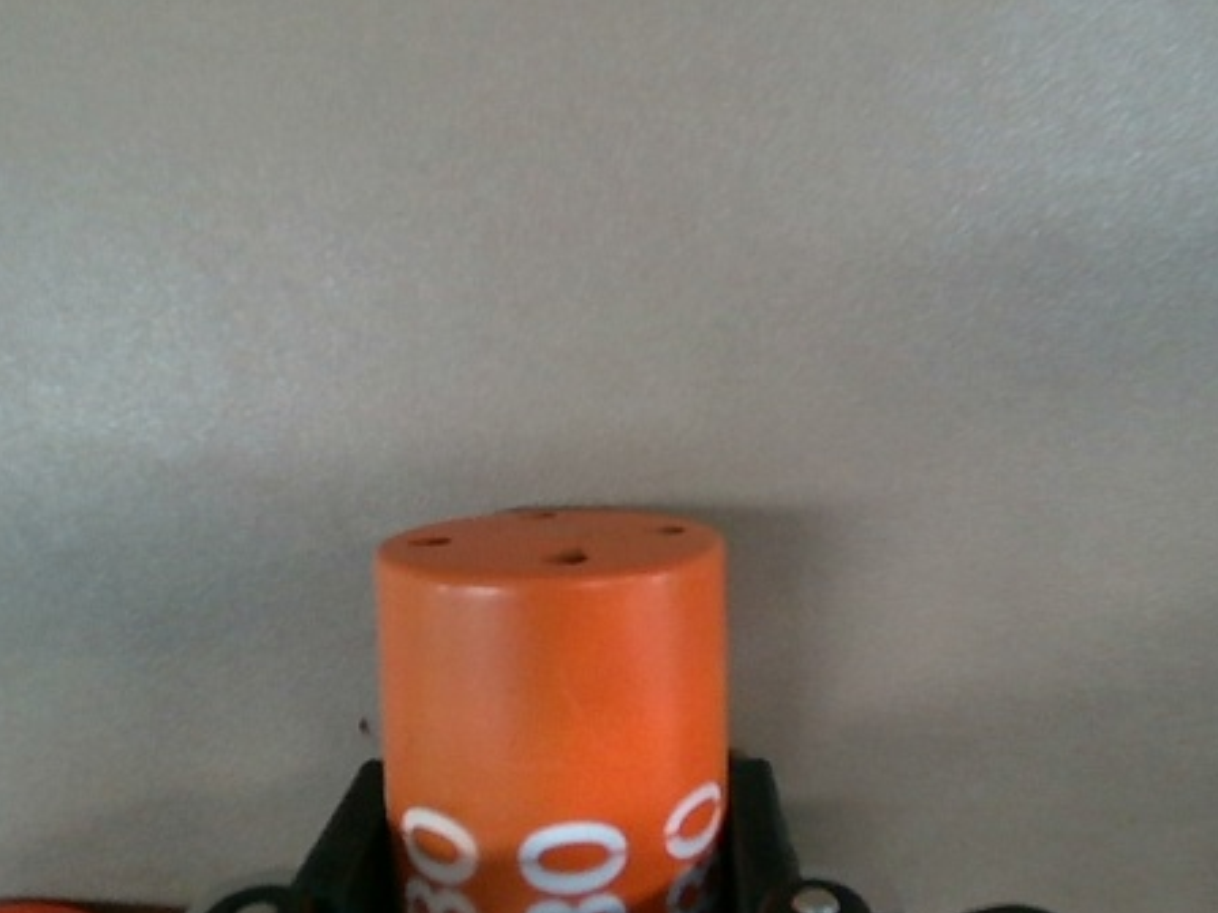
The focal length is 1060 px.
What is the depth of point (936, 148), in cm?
14.7
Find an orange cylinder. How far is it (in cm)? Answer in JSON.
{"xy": [550, 639], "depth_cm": 12.0}
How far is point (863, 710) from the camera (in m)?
0.155
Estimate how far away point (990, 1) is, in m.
0.145
